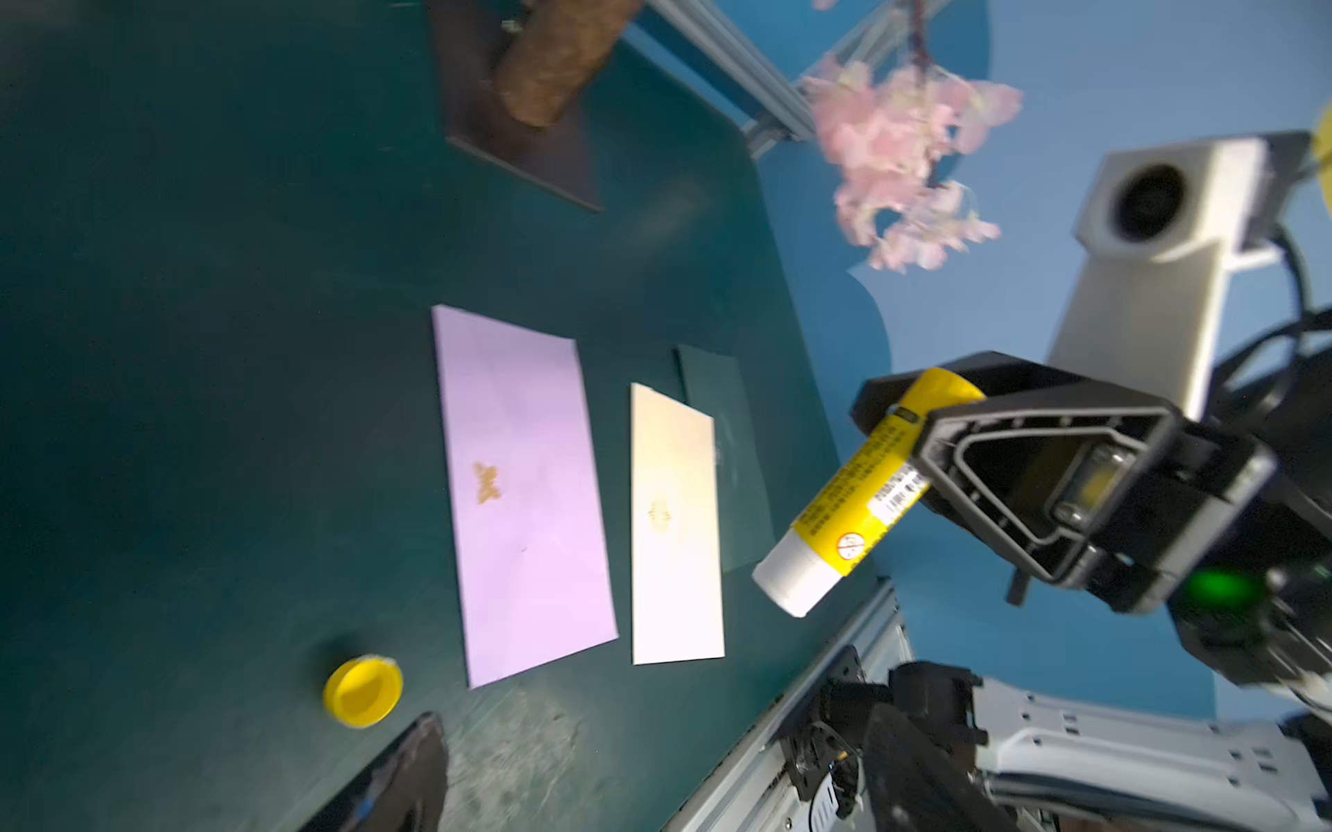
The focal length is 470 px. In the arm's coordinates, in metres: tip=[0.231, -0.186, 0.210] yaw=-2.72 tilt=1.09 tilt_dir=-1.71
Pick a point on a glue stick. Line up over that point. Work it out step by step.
Glue stick: at (876, 487)
Where the gripper would land: (375, 672)
Error right in the image ≈ 0.082 m
Error up in the image ≈ 0.056 m
Image right, in the arm's axes = (cos(yaw), sin(yaw)) = (cos(-2.72), sin(-2.72)) = (-0.912, -0.409)
Image up, in the arm's axes = (-sin(yaw), cos(yaw)) = (0.409, -0.912)
Move = error right * image right + error up * image up = 0.082 * (-0.912, -0.409) + 0.056 * (0.409, -0.912) = (-0.052, -0.085) m
New position = tip + move = (0.231, -0.186) + (-0.052, -0.085) = (0.179, -0.271) m
Distance to move = sqrt((-0.052)^2 + (-0.085)^2) = 0.100 m
Already lined up (within 0.02 m)? 0.100 >= 0.02, so no
